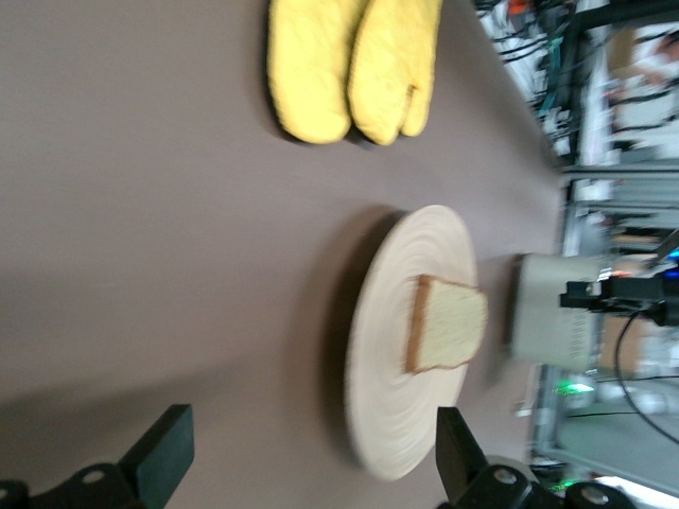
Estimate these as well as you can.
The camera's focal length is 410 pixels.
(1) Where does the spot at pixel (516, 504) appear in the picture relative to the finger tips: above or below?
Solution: Below.
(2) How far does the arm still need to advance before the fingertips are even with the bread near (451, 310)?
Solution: 13.8 in.
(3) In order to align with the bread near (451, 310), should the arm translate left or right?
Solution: Right.
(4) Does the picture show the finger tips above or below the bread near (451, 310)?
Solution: Below.
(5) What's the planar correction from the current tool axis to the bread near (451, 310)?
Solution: 5.7 in to the right and 1.3 in down.
